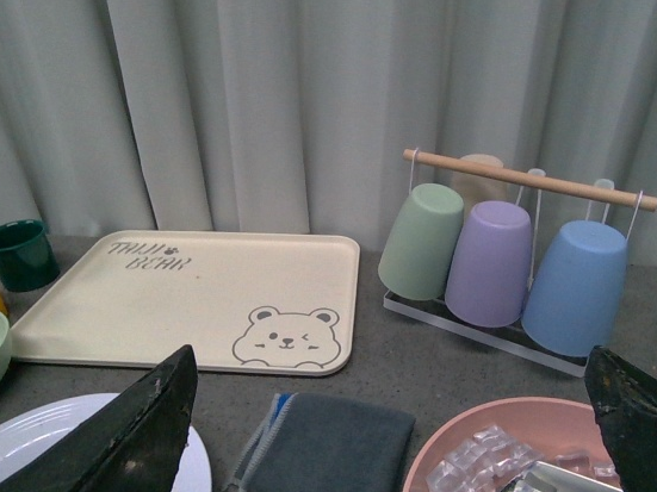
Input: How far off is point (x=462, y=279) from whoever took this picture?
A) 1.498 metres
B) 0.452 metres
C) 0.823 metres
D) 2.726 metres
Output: B) 0.452 metres
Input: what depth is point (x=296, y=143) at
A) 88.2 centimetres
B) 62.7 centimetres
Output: B) 62.7 centimetres
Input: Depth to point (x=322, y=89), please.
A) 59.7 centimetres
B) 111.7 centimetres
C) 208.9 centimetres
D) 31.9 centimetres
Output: A) 59.7 centimetres
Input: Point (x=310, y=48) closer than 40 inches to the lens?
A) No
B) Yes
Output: B) Yes
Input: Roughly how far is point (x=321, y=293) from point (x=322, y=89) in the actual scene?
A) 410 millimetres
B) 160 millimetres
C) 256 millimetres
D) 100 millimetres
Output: C) 256 millimetres
